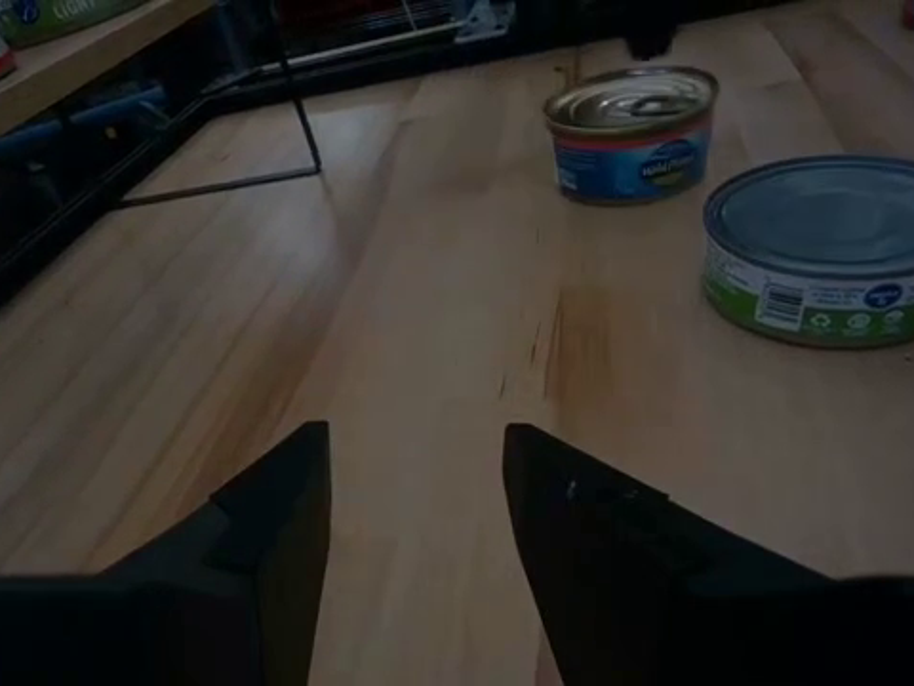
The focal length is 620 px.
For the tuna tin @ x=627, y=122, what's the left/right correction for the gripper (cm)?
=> 11.8 centimeters right
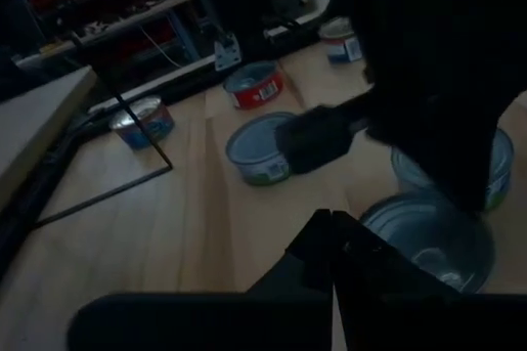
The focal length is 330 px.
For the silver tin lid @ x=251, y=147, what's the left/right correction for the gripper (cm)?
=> 6.8 centimeters left
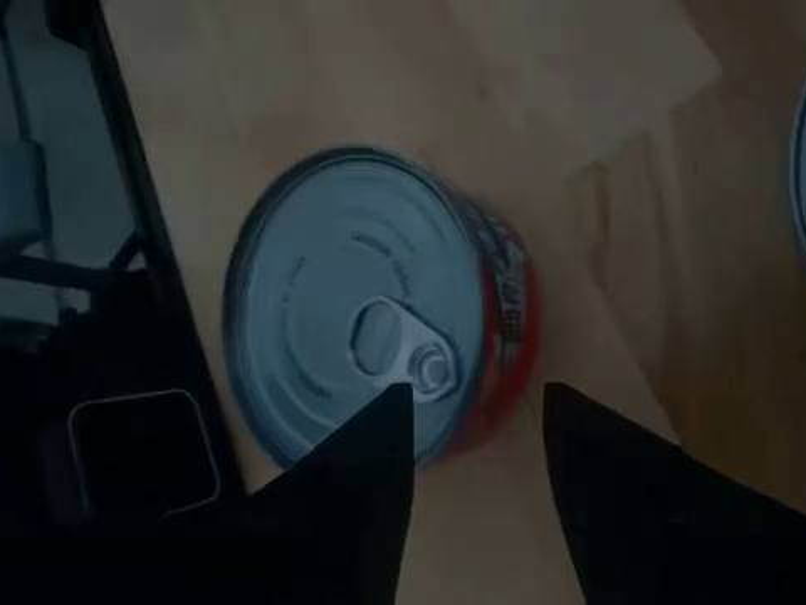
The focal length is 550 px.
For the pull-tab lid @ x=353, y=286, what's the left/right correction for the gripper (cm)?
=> 2.9 centimeters left
